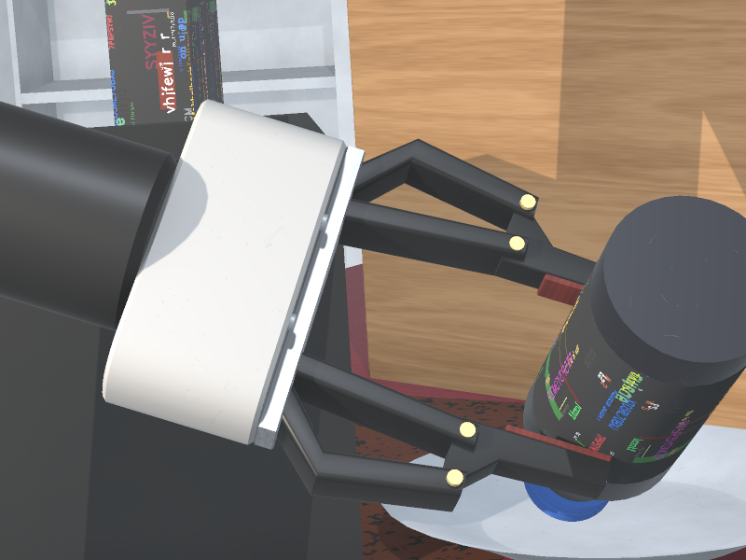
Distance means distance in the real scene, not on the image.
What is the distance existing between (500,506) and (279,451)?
0.174m

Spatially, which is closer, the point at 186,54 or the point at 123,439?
the point at 123,439

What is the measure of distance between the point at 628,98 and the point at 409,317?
0.823 feet

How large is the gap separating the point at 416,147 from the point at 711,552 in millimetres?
419

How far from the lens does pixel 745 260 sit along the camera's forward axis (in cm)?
52.4

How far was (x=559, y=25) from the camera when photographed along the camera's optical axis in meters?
1.288

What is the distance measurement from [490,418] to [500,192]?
0.726 metres

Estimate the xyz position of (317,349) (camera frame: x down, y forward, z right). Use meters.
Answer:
(0.034, 0.977, -0.027)

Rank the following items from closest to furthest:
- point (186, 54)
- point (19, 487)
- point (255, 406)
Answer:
point (255, 406) < point (19, 487) < point (186, 54)

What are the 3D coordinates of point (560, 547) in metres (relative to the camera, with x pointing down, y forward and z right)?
(0.138, 1.028, 0.097)

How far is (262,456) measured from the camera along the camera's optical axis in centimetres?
98.3

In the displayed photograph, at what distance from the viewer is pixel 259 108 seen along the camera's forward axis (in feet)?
9.041

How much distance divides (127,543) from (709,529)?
0.303 meters

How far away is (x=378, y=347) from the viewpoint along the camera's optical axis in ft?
4.738

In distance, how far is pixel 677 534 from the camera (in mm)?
1038

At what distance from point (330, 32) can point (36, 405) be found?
5.946 ft

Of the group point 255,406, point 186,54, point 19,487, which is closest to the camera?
point 255,406

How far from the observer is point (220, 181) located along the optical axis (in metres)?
0.577

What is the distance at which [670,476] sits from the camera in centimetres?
113.8

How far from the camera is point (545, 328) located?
133.8 cm

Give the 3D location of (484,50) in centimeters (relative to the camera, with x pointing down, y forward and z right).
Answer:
(-15.3, 133.2, 7.4)
